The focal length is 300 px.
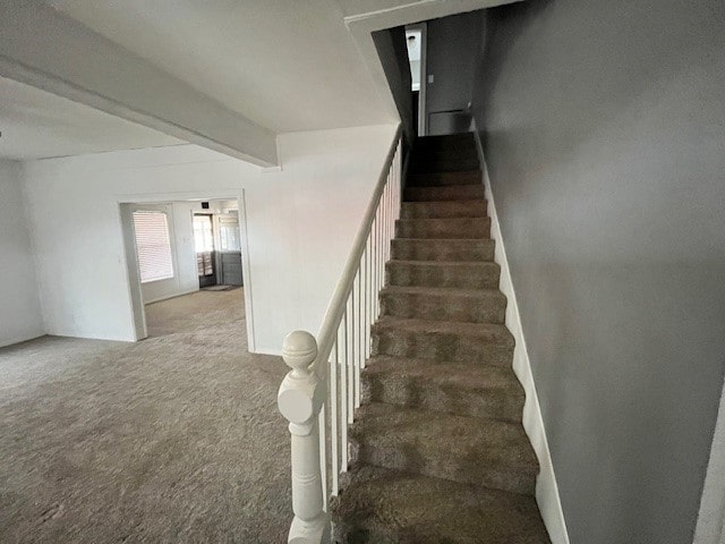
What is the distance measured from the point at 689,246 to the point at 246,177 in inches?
133

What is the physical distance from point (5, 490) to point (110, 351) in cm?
221

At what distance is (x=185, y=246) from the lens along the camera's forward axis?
673cm

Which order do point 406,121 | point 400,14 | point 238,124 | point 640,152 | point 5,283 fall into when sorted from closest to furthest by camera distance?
1. point 640,152
2. point 400,14
3. point 238,124
4. point 406,121
5. point 5,283

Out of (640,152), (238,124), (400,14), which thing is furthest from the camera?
(238,124)

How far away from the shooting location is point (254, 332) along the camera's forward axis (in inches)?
136

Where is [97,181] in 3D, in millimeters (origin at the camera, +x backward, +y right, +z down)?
(-3713, -3247, -1105)

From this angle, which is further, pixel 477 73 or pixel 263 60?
pixel 477 73

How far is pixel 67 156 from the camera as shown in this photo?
3.73 metres

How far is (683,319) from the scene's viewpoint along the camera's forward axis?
1.87 feet

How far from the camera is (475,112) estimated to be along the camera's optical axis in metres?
3.46

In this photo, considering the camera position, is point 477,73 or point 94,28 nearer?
point 94,28

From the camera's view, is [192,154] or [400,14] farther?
[192,154]

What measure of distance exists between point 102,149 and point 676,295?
4.75 meters

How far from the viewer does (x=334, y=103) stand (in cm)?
228

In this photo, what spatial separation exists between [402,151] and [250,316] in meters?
2.43

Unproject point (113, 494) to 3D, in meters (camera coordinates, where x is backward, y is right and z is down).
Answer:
(-1.62, -1.33, 1.19)

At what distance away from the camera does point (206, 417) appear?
2275 millimetres

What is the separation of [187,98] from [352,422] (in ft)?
7.22

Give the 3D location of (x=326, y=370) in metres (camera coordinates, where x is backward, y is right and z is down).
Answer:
(-1.02, -0.12, 0.33)

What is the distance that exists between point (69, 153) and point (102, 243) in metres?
1.08

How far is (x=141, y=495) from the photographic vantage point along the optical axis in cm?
160

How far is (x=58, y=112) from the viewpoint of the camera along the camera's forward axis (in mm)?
2326
